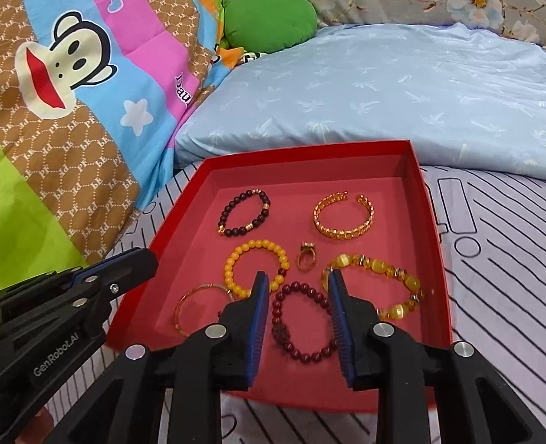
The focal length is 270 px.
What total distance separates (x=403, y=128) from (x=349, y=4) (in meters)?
0.820

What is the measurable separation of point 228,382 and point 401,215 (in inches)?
8.92

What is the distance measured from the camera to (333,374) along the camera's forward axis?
0.160 metres

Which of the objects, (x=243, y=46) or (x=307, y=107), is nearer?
(x=307, y=107)

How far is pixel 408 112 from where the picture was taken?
30.6 centimetres

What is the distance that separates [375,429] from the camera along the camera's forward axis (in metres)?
0.124

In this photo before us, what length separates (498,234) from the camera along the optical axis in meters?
0.184

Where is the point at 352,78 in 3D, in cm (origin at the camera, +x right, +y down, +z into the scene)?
(14.2, -26.3, 42.8)

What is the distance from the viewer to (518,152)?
20.7 cm

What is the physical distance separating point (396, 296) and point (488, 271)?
87 millimetres

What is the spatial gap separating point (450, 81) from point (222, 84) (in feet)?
1.666

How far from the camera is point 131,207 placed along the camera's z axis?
375 mm

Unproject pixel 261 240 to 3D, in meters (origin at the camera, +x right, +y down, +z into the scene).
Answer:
(-0.011, 0.018, 0.269)

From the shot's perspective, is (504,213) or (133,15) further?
(133,15)

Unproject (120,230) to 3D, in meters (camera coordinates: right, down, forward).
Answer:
(-0.230, 0.014, 0.357)

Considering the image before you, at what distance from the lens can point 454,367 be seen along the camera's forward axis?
0.053m

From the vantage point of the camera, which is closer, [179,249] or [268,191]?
[179,249]

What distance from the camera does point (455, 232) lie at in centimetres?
20.4

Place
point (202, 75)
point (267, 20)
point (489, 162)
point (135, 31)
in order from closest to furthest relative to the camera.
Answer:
point (489, 162), point (135, 31), point (202, 75), point (267, 20)

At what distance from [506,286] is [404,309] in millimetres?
95

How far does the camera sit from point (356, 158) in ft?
0.884

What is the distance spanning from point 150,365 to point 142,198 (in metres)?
0.394

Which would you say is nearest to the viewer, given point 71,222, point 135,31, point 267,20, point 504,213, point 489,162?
point 504,213
